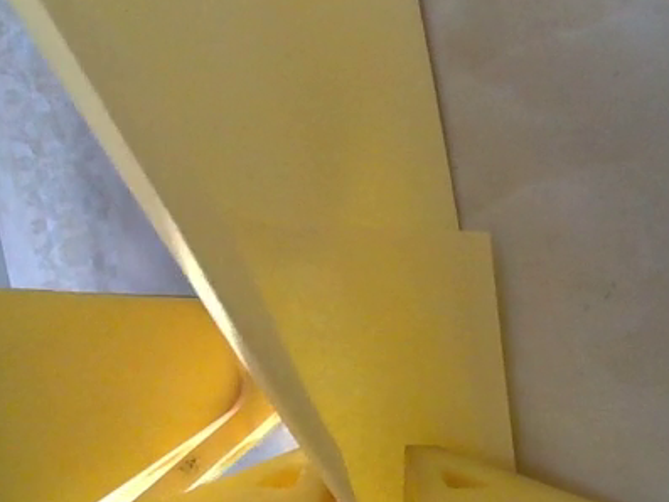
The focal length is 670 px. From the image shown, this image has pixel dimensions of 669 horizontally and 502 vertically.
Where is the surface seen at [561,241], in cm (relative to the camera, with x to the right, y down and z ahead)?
(2.5, -0.1, 7.1)

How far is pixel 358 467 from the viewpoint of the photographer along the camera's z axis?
0.288ft

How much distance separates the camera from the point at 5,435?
3.13 inches

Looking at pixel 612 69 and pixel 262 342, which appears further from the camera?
pixel 262 342

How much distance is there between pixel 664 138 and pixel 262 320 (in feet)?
0.165

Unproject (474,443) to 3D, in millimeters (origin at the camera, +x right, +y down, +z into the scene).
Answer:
(18, 25, 85)

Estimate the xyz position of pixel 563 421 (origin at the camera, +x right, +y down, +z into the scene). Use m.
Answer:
(0.027, 0.020, 0.077)

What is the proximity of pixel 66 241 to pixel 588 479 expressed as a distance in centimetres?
28.7

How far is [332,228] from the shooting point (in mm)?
83

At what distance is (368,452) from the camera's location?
0.087 meters

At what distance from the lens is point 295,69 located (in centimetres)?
8.0

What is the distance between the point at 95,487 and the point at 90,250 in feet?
0.660

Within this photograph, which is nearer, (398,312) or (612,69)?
(612,69)

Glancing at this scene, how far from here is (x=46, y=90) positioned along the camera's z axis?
0.918 feet

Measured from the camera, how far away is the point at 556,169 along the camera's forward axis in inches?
2.74

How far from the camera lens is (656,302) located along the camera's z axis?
0.063 meters

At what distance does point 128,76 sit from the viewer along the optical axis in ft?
0.255

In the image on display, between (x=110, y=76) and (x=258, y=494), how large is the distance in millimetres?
51

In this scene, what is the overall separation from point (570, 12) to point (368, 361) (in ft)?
0.156
